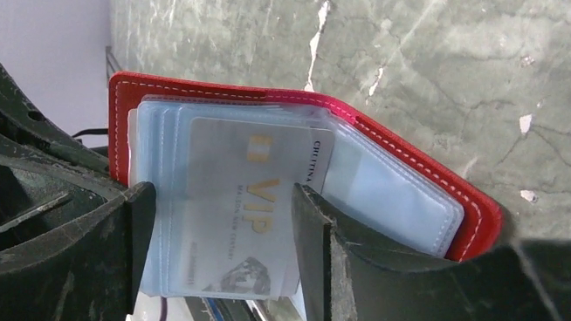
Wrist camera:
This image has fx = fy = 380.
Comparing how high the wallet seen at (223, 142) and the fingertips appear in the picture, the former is higher.
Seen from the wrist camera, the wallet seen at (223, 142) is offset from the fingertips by 0.001 m right.
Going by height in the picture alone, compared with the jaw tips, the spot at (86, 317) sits lower.
